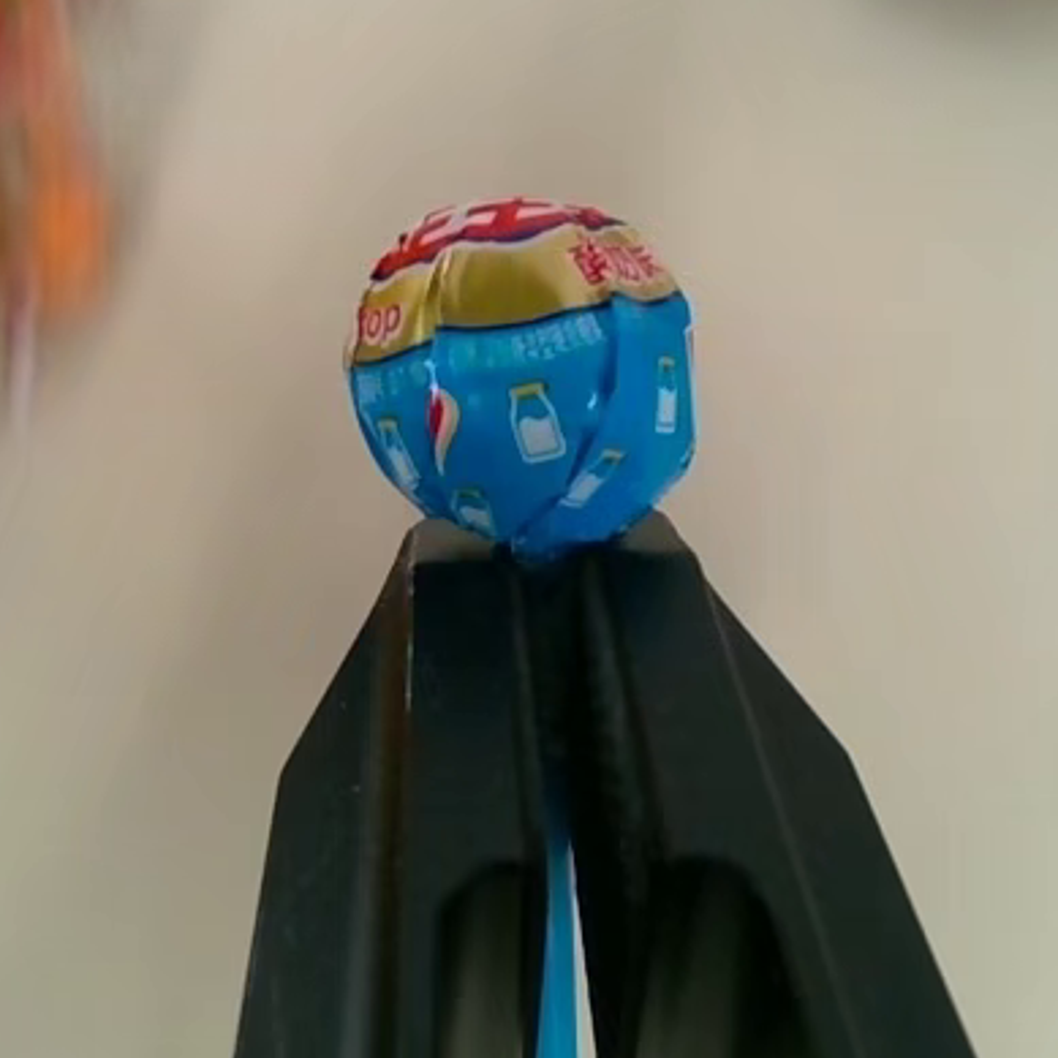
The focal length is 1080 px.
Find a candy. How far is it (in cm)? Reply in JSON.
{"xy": [518, 363], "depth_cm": 7.5}
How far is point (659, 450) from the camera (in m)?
0.078
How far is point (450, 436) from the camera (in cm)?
7.7
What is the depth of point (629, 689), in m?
0.068
